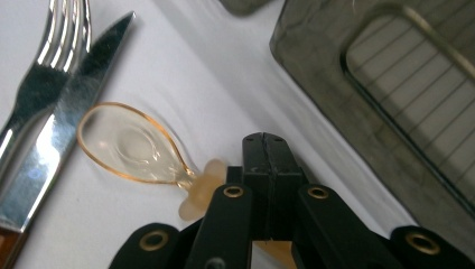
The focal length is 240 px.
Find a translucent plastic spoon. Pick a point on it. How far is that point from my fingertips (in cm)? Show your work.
Where the fingertips would meet: pixel (256, 153), depth ≈ 11.2 cm
Translucent plastic spoon: pixel (124, 140), depth ≈ 10.9 cm
Ahead = object depth − fingertip depth = 10.9 − 11.2 = -0.3 cm
Right of the fingertips ≈ -5.9 cm
Down from the fingertips ≈ -0.6 cm
Distance = √(ahead² + right² + down²) = √((-0.3)² + (-5.9)² + (-0.6)²) = 5.9 cm
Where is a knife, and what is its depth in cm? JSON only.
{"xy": [24, 194], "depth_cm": 9.5}
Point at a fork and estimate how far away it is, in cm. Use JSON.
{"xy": [65, 44], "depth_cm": 11.8}
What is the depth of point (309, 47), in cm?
9.8
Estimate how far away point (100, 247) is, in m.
0.097
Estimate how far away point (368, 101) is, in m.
0.089
